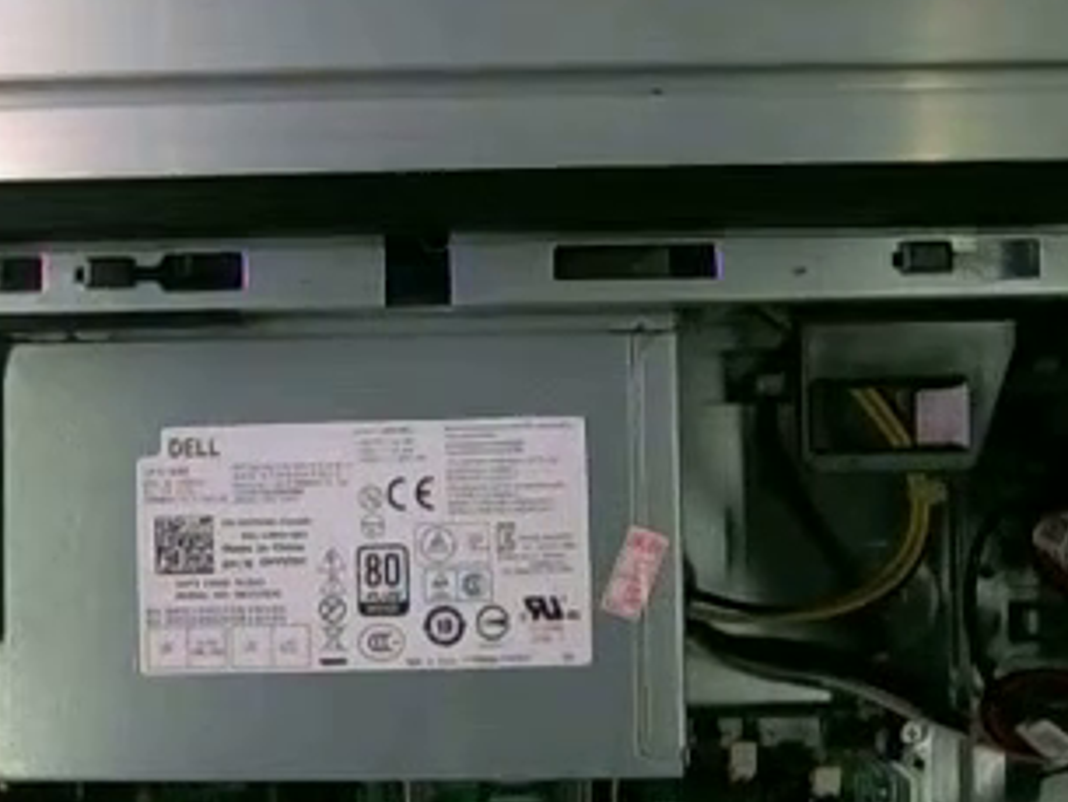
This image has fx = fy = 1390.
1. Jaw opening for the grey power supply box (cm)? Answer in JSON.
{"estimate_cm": 7.7}
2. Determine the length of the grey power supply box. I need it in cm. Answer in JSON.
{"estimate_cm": 11.6}
